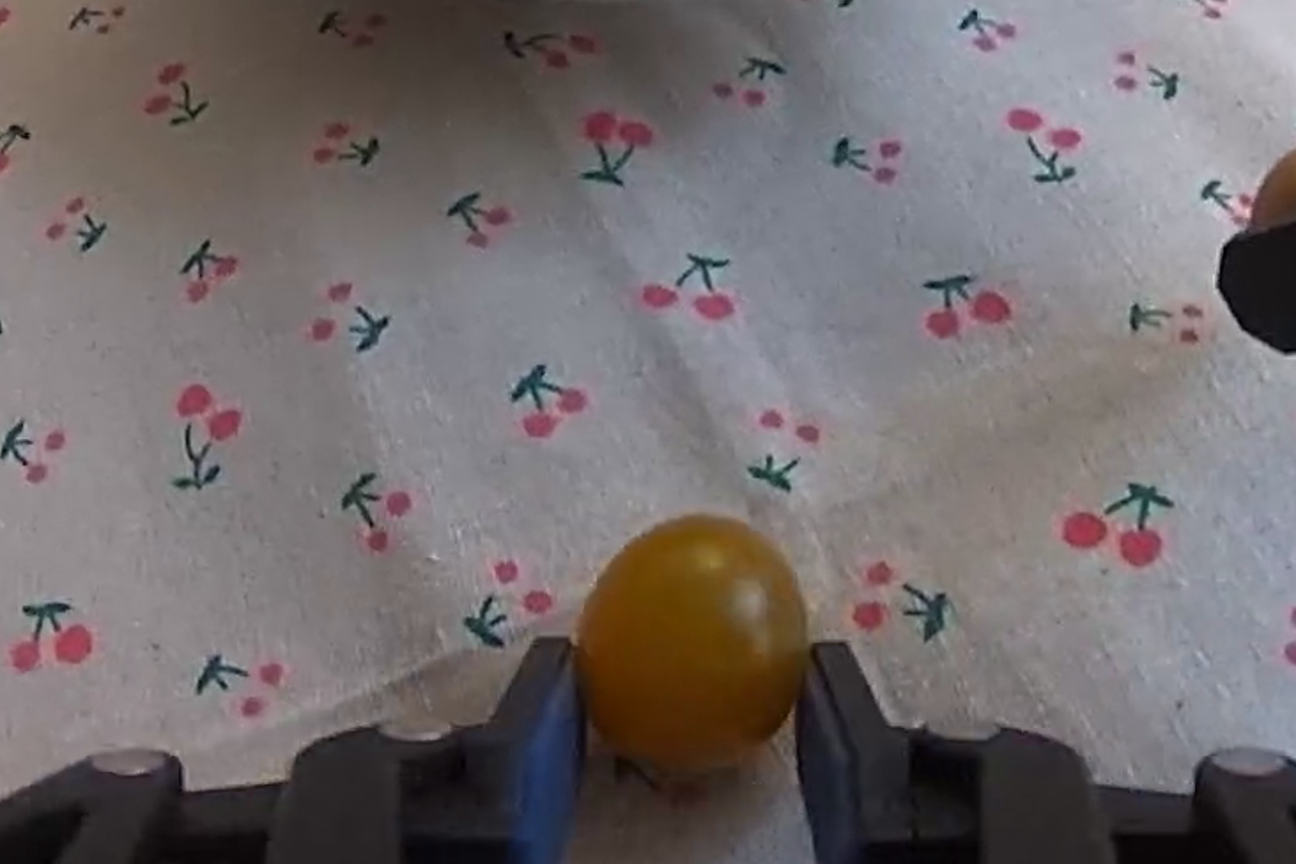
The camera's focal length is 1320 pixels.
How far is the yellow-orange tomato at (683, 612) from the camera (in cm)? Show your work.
Real span ~ 2.9 cm
Edge pixels: (658, 526), (729, 765)
Apparent span = sqrt((729 - 658)**2 + (765 - 526)**2) = 249 px
Distance from the camera = focal length * real span / apparent span = 1320 * 2.9 / 249 = 15.4 cm
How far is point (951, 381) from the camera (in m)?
0.202
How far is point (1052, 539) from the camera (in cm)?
18.5
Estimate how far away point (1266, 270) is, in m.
0.164
